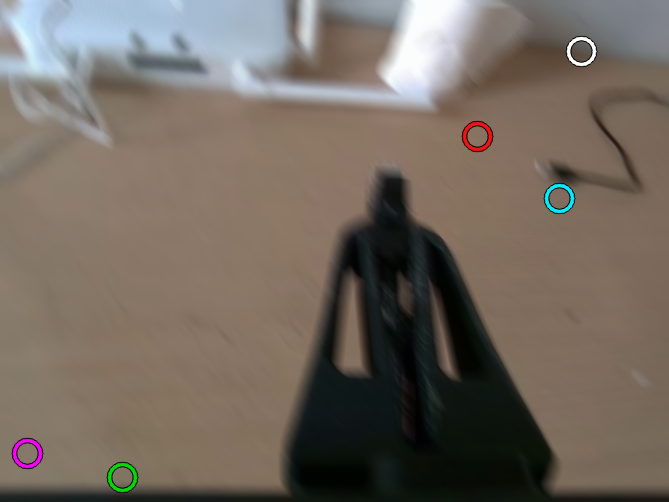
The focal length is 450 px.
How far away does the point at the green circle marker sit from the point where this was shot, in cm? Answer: 23cm
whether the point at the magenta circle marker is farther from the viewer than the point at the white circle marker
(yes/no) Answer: no
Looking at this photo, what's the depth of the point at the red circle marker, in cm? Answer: 40cm
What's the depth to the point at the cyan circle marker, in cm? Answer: 38cm
